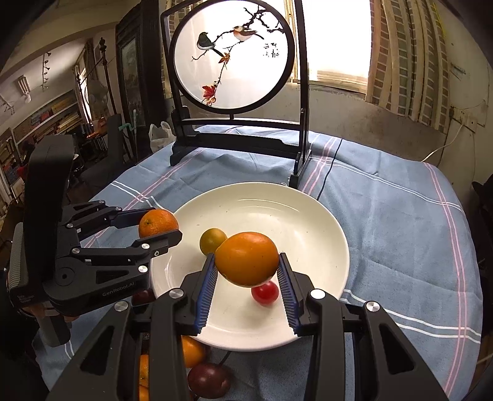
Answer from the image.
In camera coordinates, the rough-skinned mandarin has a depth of 6.9 inches.
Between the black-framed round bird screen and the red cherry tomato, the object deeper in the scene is the black-framed round bird screen.
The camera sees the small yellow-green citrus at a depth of 9.2 inches.
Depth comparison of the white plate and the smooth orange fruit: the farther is the white plate.
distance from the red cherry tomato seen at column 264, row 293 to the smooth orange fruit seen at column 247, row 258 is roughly 4.1 inches
